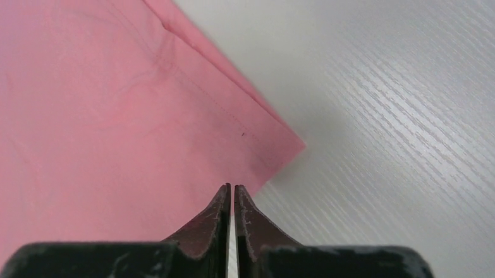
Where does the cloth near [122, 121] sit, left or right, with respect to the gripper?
Left.
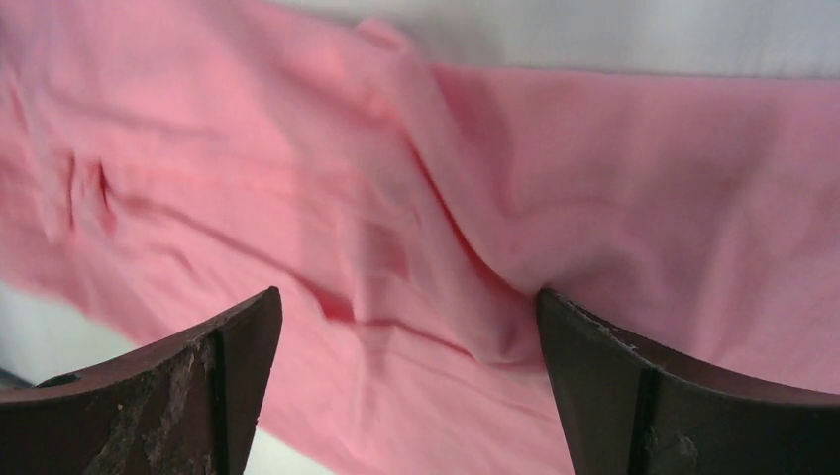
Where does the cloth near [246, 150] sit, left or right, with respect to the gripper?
Left.
